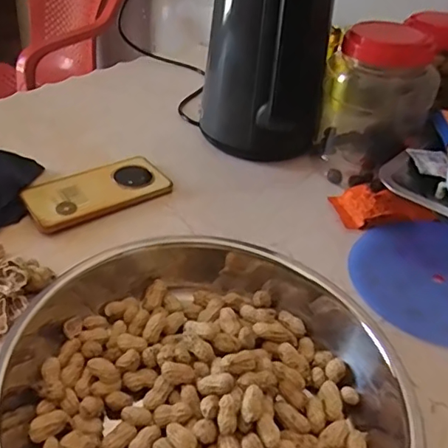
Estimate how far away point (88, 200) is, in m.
0.597
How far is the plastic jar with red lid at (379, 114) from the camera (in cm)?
61.8
